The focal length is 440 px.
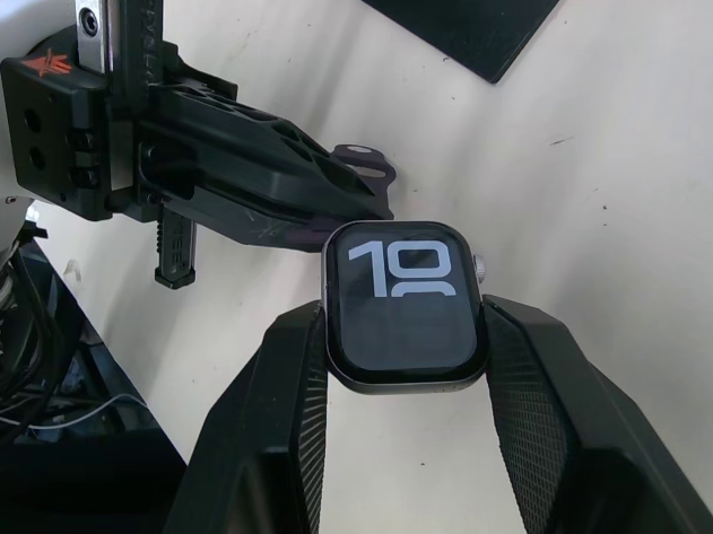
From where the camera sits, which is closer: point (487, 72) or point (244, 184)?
point (244, 184)

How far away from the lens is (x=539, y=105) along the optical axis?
5.69 inches

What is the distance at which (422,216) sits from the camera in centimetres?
16.8

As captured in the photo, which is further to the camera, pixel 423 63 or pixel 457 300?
pixel 423 63

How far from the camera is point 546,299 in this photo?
0.442ft

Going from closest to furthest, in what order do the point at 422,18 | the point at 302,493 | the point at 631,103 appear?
the point at 302,493 < the point at 631,103 < the point at 422,18

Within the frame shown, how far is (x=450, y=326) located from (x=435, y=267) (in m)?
0.014

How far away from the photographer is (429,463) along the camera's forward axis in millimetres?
134

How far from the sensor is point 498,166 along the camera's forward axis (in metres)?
0.151

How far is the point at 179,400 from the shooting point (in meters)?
0.254

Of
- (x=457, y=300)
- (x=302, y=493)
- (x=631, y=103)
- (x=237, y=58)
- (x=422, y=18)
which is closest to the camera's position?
(x=302, y=493)

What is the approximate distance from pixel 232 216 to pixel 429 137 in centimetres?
9.4

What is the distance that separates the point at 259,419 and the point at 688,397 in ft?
0.354

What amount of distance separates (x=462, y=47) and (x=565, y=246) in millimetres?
85

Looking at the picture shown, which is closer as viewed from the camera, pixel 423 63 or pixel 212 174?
pixel 212 174

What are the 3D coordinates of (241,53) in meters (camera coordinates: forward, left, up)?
(0.266, 0.070, 0.129)

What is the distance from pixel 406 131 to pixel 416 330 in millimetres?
111

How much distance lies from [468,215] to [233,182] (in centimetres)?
8.5

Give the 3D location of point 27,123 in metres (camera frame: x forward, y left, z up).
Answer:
(0.105, 0.079, 0.034)

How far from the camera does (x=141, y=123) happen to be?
4.27 inches

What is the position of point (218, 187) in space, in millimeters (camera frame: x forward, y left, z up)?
(107, 33, 19)

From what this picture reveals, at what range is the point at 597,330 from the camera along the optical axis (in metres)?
0.125

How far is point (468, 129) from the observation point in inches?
6.32
